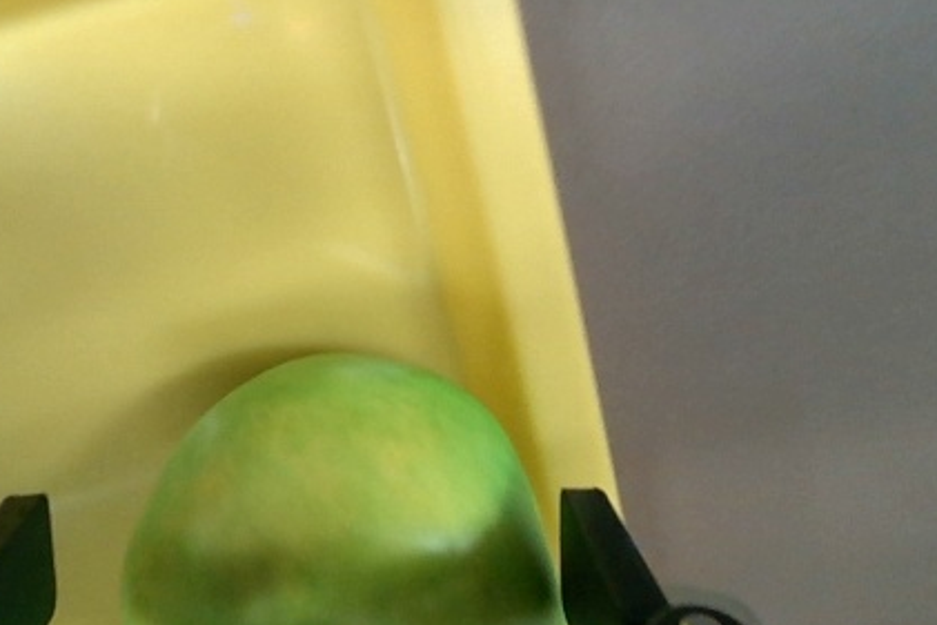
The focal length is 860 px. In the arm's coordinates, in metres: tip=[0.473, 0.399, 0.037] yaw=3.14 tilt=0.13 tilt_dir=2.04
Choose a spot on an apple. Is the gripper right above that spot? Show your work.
Apple: at (346, 543)
Going straight down, the gripper lands at: (306, 508)
Error right in the picture ≈ 0.007 m
Error up in the picture ≈ 0.008 m (measured parallel to the ground, though from here the point appears below the landing spot)
Picture right, in the arm's axes = (cos(yaw), sin(yaw)) = (cos(3.14), sin(3.14)) = (-1.000, 0.002)
Picture up, in the arm's axes = (-sin(yaw), cos(yaw)) = (-0.002, -1.000)
Move = error right * picture right + error up * picture up = 0.007 * (-1.000, 0.002) + 0.008 * (-0.002, -1.000) = (-0.007, -0.008) m
Target = tip + move = (0.473, 0.399) + (-0.007, -0.008) = (0.466, 0.391) m
Distance to move = sqrt((-0.007)^2 + (-0.008)^2) = 0.011 m
Lined up (within 0.02 m)? 0.011 < 0.02, so yes
